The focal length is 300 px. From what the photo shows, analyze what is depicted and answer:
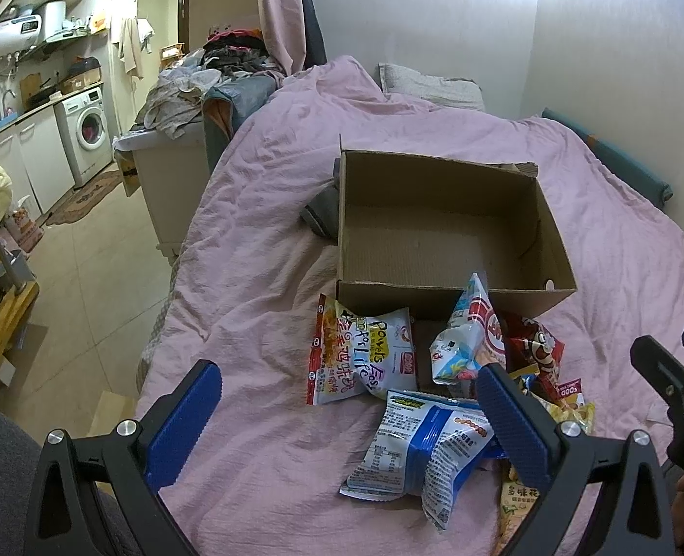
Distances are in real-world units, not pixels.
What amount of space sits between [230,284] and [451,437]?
0.998 feet

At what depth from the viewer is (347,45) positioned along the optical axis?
128.8 cm

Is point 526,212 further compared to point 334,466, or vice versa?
point 526,212

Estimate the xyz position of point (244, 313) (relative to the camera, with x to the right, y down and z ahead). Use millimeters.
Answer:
(-108, 40, 320)

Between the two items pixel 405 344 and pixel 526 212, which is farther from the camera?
pixel 526 212

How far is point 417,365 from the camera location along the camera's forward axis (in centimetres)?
29.2

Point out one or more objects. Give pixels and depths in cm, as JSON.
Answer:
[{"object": "blue-and-white packet", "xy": [423, 457], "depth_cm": 16.7}, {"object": "cardboard box", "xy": [442, 292], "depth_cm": 26.9}, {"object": "pink bedspread", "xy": [258, 268], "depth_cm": 38.2}]

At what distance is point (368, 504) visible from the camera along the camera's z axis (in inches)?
7.31

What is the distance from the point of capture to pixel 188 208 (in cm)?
84.5

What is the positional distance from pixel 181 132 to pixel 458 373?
0.825 metres

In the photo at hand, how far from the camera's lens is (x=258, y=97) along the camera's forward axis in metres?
0.574

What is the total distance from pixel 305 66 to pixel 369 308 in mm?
1225

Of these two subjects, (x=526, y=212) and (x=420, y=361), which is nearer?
(x=420, y=361)

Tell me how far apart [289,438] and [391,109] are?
1.098m

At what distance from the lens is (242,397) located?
251mm

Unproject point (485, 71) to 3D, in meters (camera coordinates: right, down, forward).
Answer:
(0.872, -1.267, 1.359)

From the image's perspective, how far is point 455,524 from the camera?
0.167 metres

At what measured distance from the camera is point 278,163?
541 mm
